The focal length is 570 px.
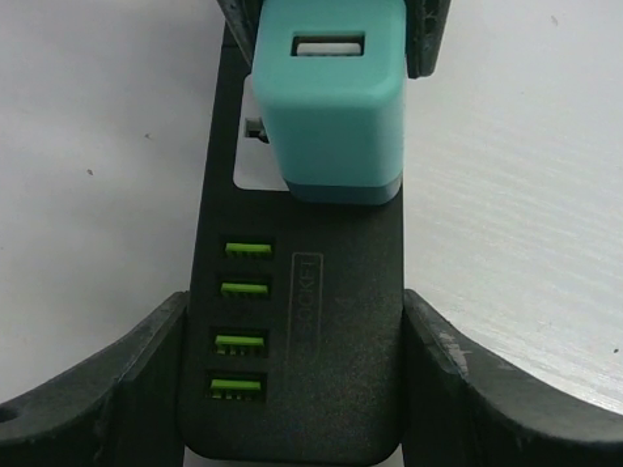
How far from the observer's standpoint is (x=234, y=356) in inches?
4.82

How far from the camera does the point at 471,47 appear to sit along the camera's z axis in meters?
0.190

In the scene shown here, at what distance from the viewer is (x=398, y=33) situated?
9.3 centimetres

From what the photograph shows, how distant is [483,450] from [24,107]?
0.553ft

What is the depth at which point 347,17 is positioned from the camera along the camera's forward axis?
9.4cm

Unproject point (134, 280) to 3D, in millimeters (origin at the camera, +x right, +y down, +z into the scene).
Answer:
(-50, 13, 158)

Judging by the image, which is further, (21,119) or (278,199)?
(21,119)

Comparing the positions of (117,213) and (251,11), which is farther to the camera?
(117,213)

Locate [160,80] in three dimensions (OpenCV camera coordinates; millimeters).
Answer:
(-49, -50, 183)

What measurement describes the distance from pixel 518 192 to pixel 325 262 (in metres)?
0.075

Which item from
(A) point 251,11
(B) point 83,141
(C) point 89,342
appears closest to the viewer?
(A) point 251,11

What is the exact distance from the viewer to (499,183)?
0.171 meters

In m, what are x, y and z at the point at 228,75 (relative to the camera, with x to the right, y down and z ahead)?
(-0.022, -0.042, 0.148)

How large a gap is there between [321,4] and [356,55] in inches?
0.44

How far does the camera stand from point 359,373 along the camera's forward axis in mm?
120

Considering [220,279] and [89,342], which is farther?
[89,342]

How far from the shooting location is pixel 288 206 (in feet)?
0.435

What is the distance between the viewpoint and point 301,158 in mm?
110

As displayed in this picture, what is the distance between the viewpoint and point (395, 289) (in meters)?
0.125

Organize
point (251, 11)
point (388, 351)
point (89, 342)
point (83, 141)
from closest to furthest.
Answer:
point (251, 11) < point (388, 351) < point (89, 342) < point (83, 141)

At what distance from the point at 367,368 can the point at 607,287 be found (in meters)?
0.083

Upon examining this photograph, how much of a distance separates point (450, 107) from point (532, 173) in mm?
32
